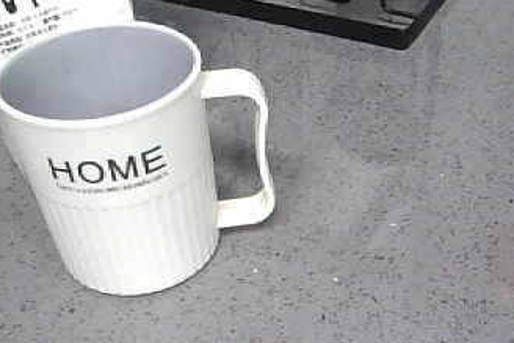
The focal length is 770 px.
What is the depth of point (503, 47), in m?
0.51
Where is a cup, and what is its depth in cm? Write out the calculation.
Location: (63, 96)
Endpoints: (92, 27), (204, 261)
Apparent size = √((204 - 92)² + (261 - 27)²) = 259 px
True size ≈ 11.5 cm
Depth = focal length · true size / apparent size = 770 · 11.5 / 259 = 34.2 cm
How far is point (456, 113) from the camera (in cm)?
45.5
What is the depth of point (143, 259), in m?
0.34
